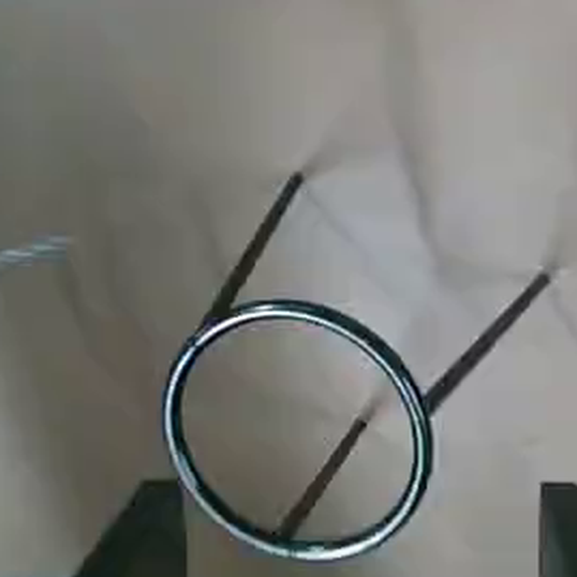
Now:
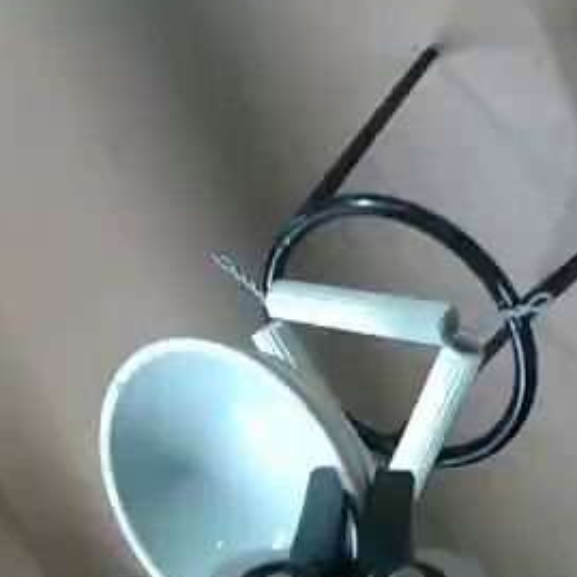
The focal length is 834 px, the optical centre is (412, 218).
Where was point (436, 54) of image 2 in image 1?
[302, 181]
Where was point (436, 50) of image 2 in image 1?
[302, 177]
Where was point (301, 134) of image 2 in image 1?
[157, 245]
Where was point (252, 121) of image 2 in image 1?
[105, 229]
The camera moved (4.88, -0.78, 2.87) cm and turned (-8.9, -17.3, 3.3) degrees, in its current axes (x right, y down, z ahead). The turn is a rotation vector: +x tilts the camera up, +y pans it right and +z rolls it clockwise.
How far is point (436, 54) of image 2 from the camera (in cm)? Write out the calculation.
In image 1: (302, 181)
Lens distortion: small
Without the rotation = (302, 181) rotated by (8.9, 17.3, -3.3) degrees = (551, 47)
Disparity in x = 551 - 436 = 115 px
Pixels from centre = 551 - 412 = 139 px
Depth = (focal length * move right - pixels from centre * move ahead) / disparity = (834 * 4.88 - 139 * 2.87) / 115 = (4069.92 - 398.93) / 115 = 3670.99 / 115 = 31.9 cm
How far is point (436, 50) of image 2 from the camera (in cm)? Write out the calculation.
In image 1: (302, 177)
Lens distortion: small
Without the rotation = (302, 177) rotated by (8.9, 17.3, -3.3) degrees = (550, 43)
Disparity in x = 550 - 436 = 114 px
Pixels from centre = 550 - 412 = 138 px
Depth = (focal length * move right - pixels from centre * move ahead) / disparity = (834 * 4.88 - 138 * 2.87) / 114 = (4069.92 - 396.06) / 114 = 3673.86 / 114 = 32.2 cm
